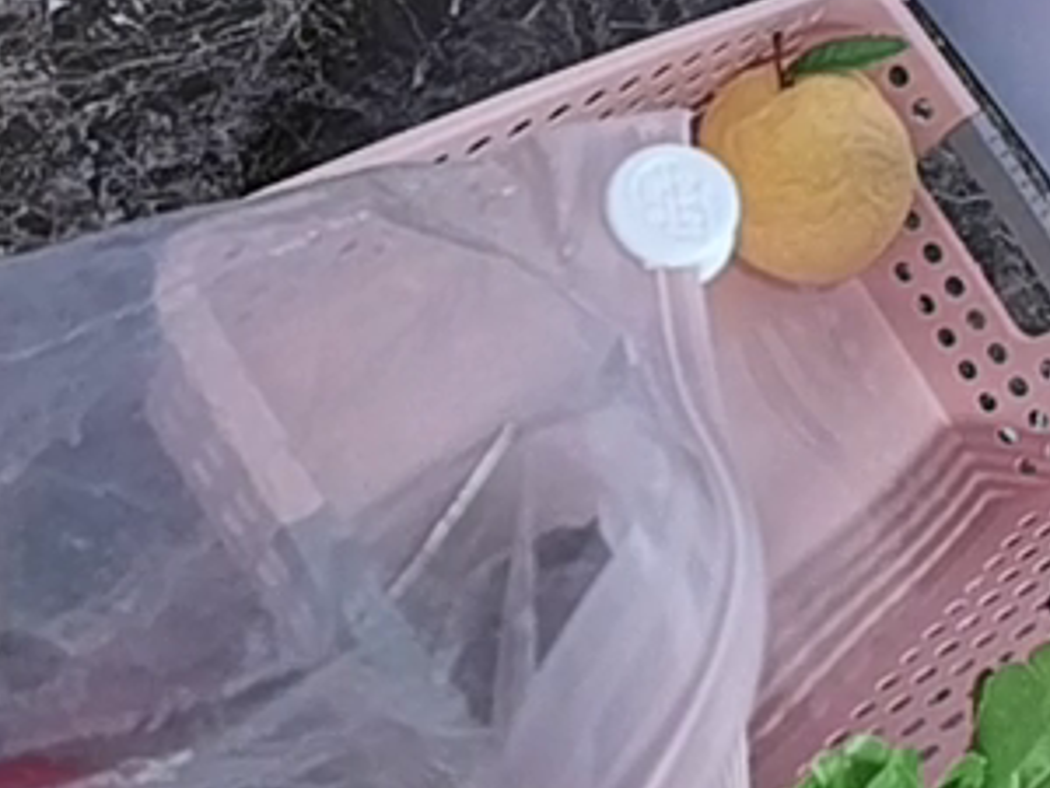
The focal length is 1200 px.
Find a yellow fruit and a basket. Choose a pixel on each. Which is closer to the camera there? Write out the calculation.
Yellow fruit: at (817, 152), depth ≈ 36.9 cm
Basket: at (943, 457), depth ≈ 43.2 cm
Depths: 36.9 < 43.2
Closer to the camera: yellow fruit
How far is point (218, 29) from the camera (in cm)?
36.5
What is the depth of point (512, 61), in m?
0.42
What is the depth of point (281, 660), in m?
0.28
